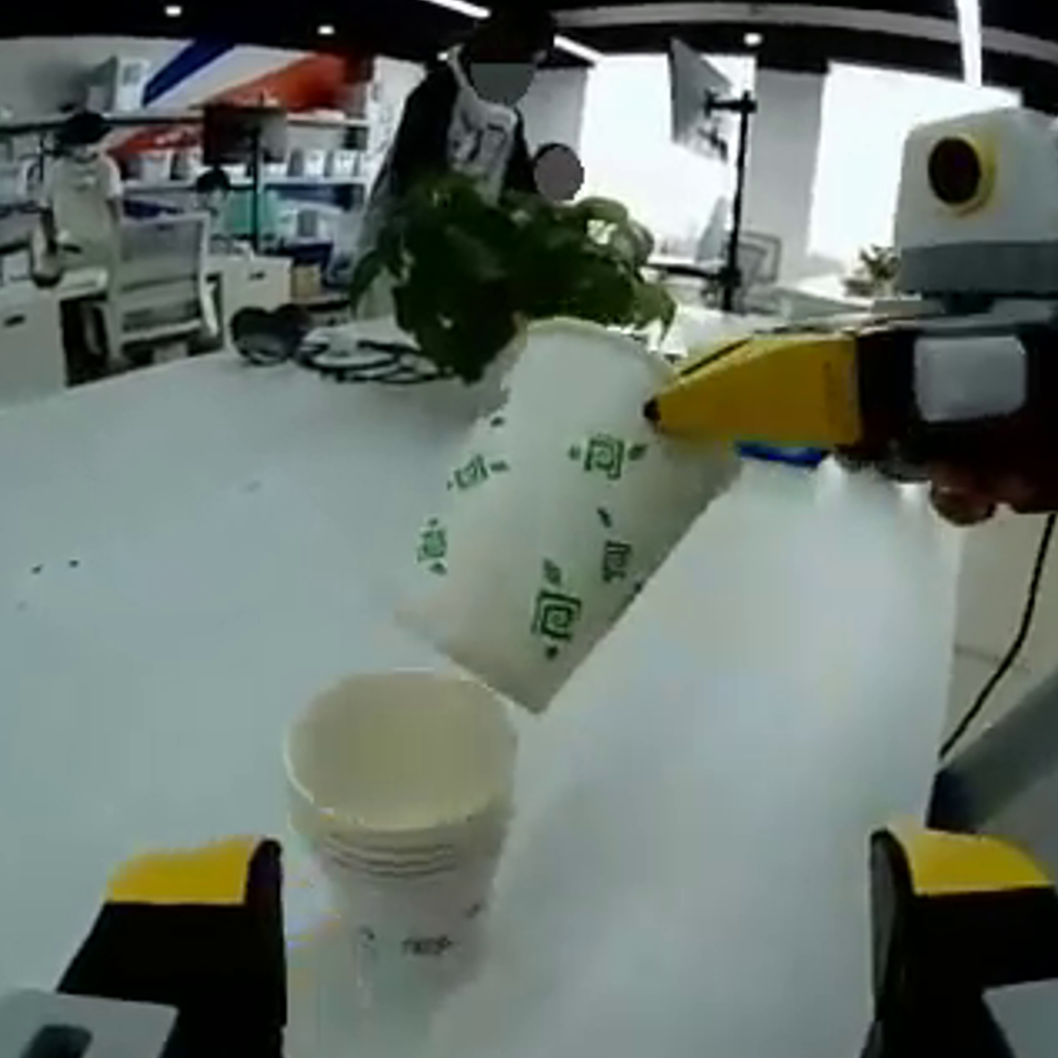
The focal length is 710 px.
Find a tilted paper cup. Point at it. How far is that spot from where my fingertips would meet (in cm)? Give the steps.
Where the fingertips would meet: at (557, 783), depth ≈ 12.4 cm
Tilted paper cup: at (549, 549), depth ≈ 15.9 cm
Forward = object depth - fingertip depth = 15.9 - 12.4 = 3.5 cm
Right of the fingertips ≈ -0.2 cm
Down from the fingertips ≈ -4.2 cm
Straight-line distance = sqrt(forward^2 + right^2 + down^2) = sqrt(3.5^2 + (-0.2)^2 + (-4.2)^2) = 5.5 cm
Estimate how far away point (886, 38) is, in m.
4.16
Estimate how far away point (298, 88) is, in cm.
512.1
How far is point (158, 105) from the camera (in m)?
4.15
